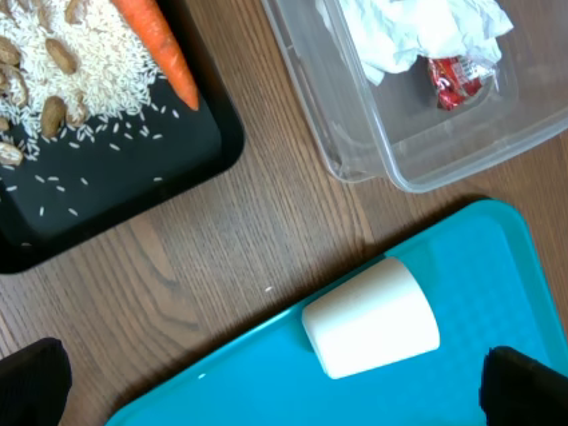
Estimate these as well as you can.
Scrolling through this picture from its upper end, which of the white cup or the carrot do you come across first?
the carrot
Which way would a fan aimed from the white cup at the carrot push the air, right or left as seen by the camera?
left
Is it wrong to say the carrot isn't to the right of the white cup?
no
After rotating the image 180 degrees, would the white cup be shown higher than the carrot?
yes
